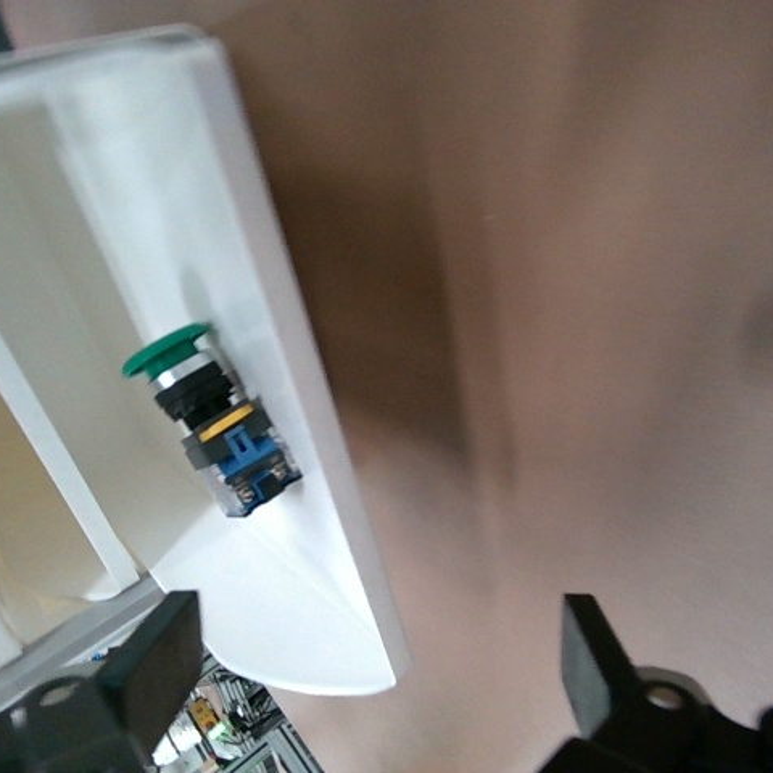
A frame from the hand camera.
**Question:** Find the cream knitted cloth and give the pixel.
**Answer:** There isn't a cream knitted cloth in this view.

